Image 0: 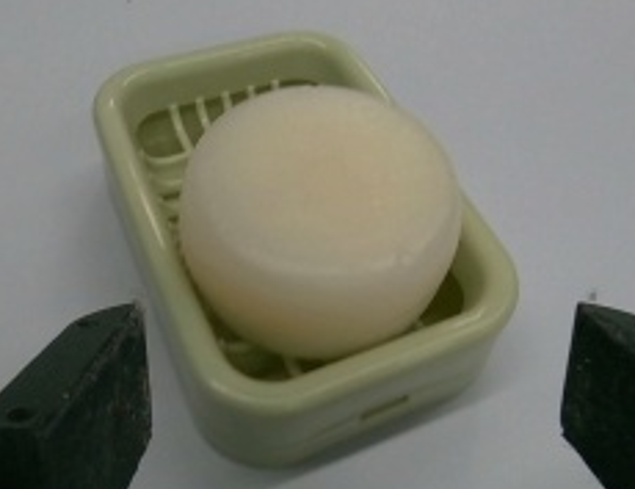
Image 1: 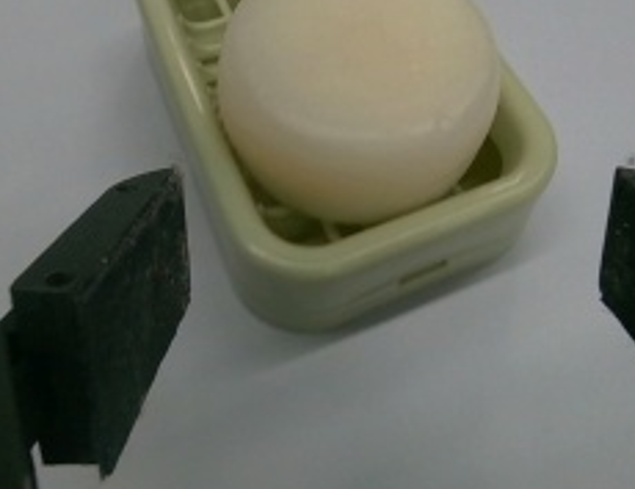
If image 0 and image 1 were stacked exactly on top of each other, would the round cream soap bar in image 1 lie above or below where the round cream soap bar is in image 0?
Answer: Above.
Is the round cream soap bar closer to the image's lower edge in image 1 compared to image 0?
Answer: No.
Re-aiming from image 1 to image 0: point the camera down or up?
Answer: Up.
